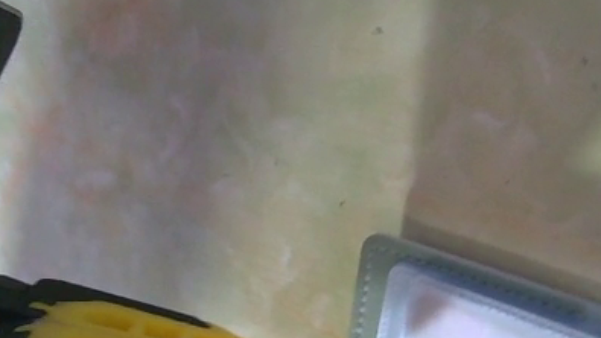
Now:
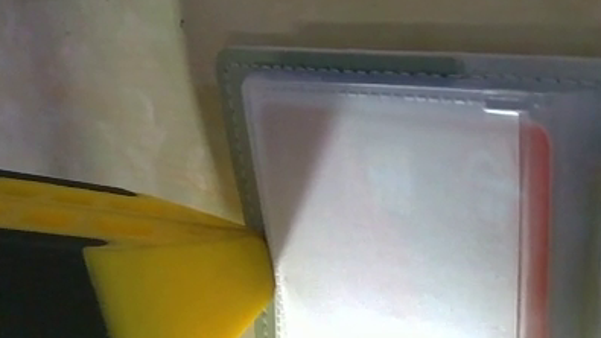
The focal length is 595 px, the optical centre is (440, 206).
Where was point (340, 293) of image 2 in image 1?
out of view
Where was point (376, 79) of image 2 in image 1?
[510, 301]
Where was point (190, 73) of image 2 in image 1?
[337, 241]
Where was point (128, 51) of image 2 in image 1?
[282, 206]
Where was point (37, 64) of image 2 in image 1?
[183, 186]
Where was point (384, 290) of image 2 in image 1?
out of view
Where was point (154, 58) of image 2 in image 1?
[305, 219]
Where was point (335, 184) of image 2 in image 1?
out of view
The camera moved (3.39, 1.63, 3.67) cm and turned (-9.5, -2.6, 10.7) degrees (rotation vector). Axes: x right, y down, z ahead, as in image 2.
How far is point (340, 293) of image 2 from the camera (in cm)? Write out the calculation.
In image 1: out of view, so can't triangulate
Depth by eye ~ 11.2 cm
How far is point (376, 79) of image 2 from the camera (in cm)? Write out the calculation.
In image 1: (510, 301)
Lens distortion: small
Corrected for the turn = (510, 301) rotated by (9.5, 2.6, -10.7) degrees = (544, 185)
Parallax in x = 544 - 376 = 168 px
Pixels from centre = 544 - 440 = 104 px
Depth = (focal length * move right - pixels from centre * move ahead) / parallax = (595 * 3.39 - 104 * 3.67) / 168 = (2017.05 - 381.68) / 168 = 1635.37 / 168 = 9.7 cm
